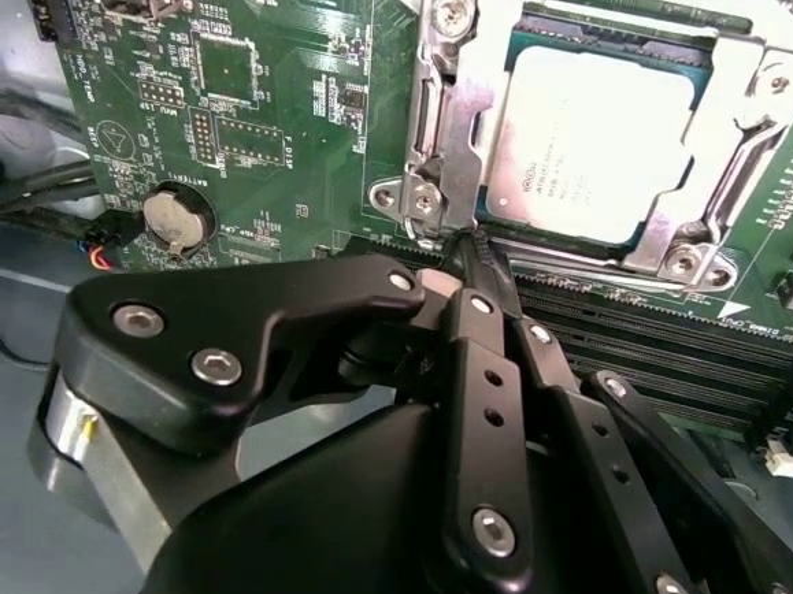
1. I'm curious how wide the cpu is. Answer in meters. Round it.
It's about 0.04 metres across.
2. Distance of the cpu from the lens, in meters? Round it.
The cpu sits about 0.12 metres away.
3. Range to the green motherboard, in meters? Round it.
Depth: 0.14 metres.
